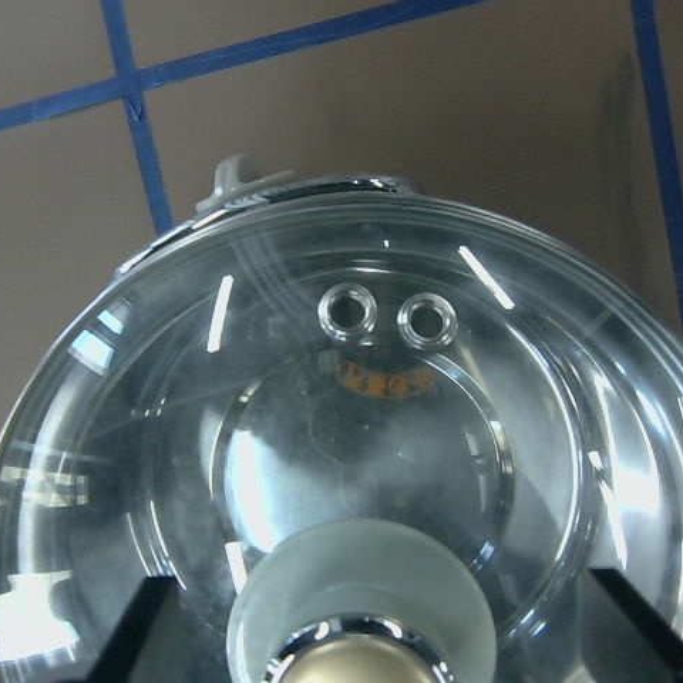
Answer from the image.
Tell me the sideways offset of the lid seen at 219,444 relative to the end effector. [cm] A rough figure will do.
5 centimeters left

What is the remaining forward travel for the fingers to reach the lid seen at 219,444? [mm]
101 millimeters

